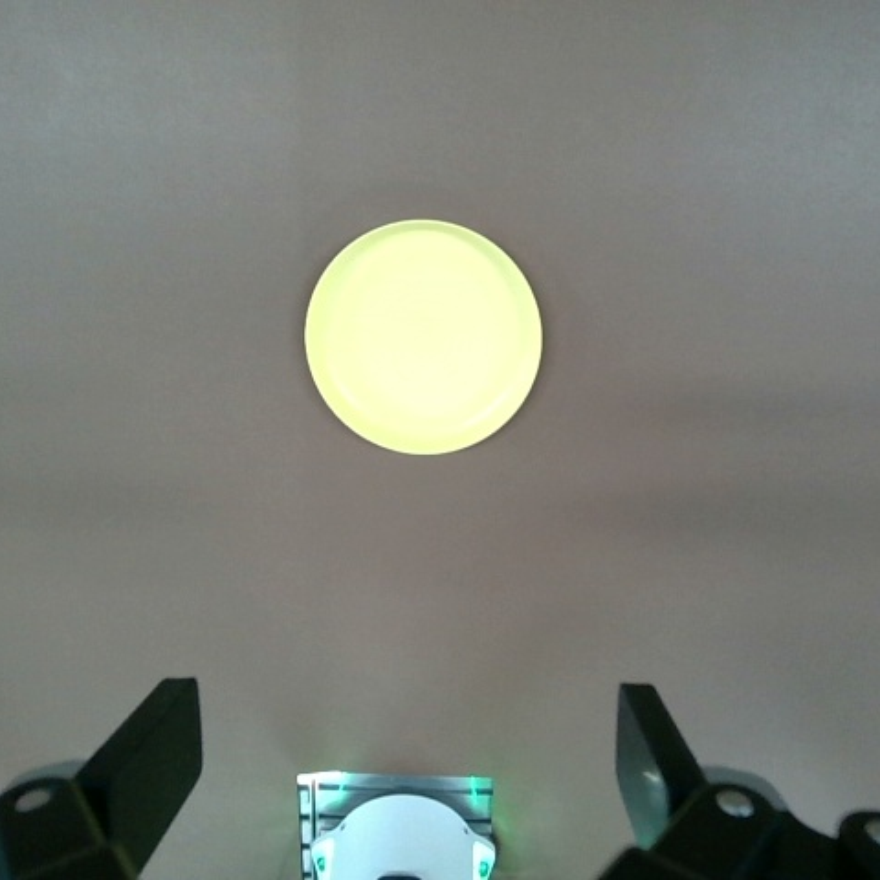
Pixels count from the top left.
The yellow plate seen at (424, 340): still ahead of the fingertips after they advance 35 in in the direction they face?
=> no
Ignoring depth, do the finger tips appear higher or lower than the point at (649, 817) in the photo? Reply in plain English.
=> The finger tips are higher in the photo.
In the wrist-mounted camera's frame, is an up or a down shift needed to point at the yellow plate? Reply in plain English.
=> As shown by the wrist cam, the gripper reaches the yellow plate in aim by moving up.
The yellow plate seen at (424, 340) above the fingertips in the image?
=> Yes.
